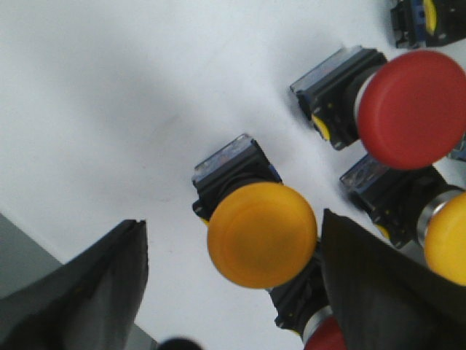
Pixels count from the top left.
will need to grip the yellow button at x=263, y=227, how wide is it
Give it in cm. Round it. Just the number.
4
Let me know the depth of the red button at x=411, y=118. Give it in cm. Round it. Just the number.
12
